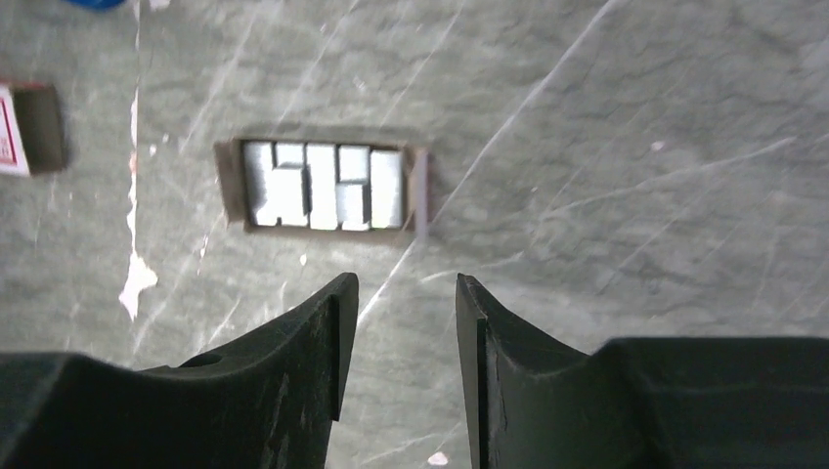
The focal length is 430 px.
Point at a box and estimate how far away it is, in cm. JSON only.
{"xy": [32, 155], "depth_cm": 18.3}
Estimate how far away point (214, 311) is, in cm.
20.8
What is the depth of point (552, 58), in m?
0.155
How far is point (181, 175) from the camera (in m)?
0.188
